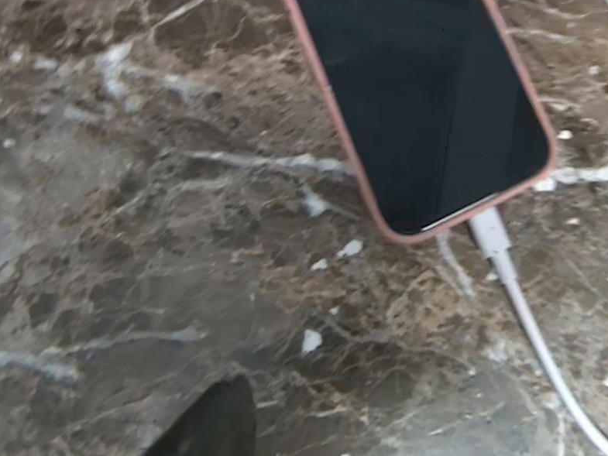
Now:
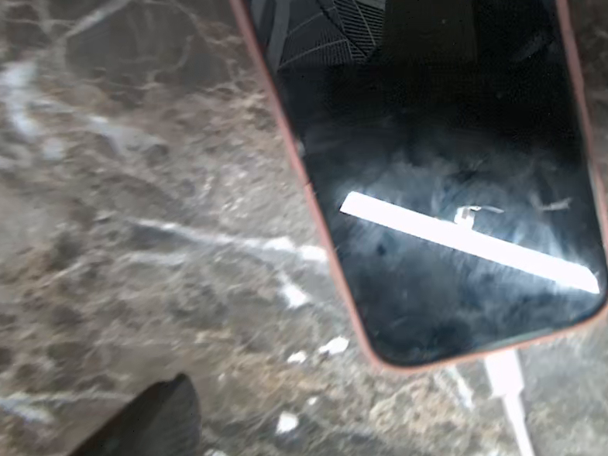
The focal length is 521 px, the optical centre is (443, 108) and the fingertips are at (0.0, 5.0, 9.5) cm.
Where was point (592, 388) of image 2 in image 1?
[566, 259]
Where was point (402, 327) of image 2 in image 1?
[407, 197]
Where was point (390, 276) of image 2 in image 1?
[394, 156]
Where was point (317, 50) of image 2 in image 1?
[331, 2]
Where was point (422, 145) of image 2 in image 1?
[404, 53]
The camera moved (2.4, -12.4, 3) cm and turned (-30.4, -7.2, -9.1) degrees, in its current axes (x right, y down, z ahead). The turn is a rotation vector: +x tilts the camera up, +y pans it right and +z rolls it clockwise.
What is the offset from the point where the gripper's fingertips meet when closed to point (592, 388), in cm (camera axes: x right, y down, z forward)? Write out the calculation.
Match in image 1: (566, 259)
Lens distortion: small
With the camera's turn undone = (566, 259) rotated by (30.4, 7.2, 9.1) degrees = (632, 1)
Shift in y = 1 − 388 = -387 px
Pixels from centre = 1 − 108 = -107 px
Depth = (focal length × move down − pixels from centre × move ahead) ÷ shift = (521 × (-12.4) − (-107) × 3) ÷ (-387) = (-6460.4 − (-321)) ÷ (-387) = -6139.4 ÷ (-387) = 15.9 cm
Right of the camera ≈ 4.6 cm
Down from the camera ≈ 8.0 cm
Offset = (right, down, depth) − fingertips = (4.6, 8.0, 15.9) − (0.0, 5.0, 9.5) = (4.6, 3.0, 6.4) cm
Between the fingers? no
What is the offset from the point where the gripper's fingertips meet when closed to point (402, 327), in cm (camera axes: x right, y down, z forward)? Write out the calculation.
Match in image 1: (407, 197)
Lens distortion: small
With the camera's turn undone = (407, 197) rotated by (30.4, 7.2, 9.1) degrees = (483, -90)
Shift in y = -90 − 327 = -417 px
Pixels from centre = -90 − 108 = -198 px
Depth = (focal length × move down − pixels from centre × move ahead) ÷ shift = (521 × (-12.4) − (-198) × 3) ÷ (-417) = (-6460.4 − (-594)) ÷ (-417) = -5866.4 ÷ (-417) = 14.1 cm
Right of the camera ≈ -1.1 cm
Down from the camera ≈ 5.6 cm
Offset = (right, down, depth) − fingertips = (-1.1, 5.6, 14.1) − (0.0, 5.0, 9.5) = (-1.1, 0.6, 4.6) cm
Between the fingers? no
